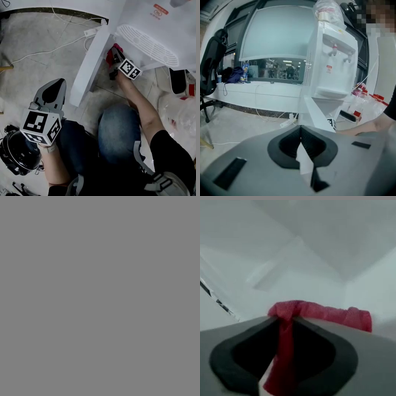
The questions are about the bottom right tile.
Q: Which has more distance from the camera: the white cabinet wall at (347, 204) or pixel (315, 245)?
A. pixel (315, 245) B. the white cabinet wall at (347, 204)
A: A
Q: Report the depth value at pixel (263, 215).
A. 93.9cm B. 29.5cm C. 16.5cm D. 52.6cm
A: C
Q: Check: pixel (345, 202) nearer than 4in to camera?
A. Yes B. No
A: B
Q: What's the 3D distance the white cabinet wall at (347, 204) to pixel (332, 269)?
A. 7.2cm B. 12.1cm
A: B
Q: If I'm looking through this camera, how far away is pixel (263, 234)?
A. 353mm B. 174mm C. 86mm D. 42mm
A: B
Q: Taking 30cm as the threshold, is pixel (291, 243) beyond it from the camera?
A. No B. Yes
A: A
